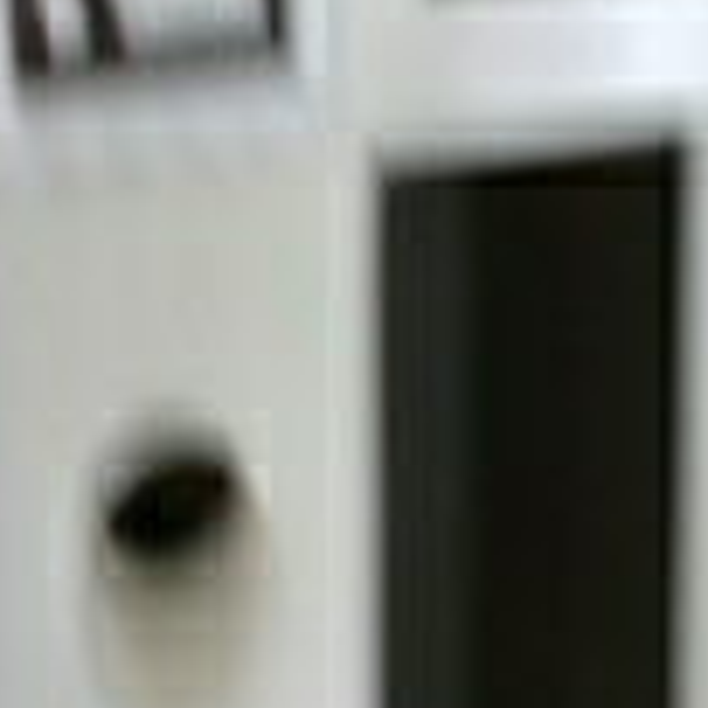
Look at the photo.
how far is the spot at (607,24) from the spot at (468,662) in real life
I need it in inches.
About 1.8 inches.
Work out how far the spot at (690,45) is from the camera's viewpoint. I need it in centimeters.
About 12.3 centimeters.
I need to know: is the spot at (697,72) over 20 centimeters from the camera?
Nope.
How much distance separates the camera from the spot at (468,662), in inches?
About 5.3 inches.
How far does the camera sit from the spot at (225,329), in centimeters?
About 11.5 centimeters.
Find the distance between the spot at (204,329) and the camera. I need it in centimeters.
About 11.5 centimeters.
